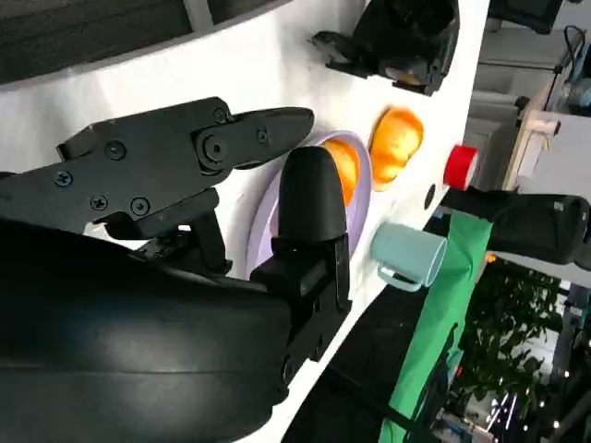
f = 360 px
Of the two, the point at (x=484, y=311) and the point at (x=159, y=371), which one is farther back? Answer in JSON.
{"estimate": "point at (x=484, y=311)"}
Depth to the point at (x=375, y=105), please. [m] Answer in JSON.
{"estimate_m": 0.41}
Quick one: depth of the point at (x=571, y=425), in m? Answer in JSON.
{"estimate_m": 4.27}
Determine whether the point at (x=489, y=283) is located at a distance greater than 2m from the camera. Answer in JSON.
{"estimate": true}
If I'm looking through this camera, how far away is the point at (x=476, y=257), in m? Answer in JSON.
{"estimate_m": 1.13}
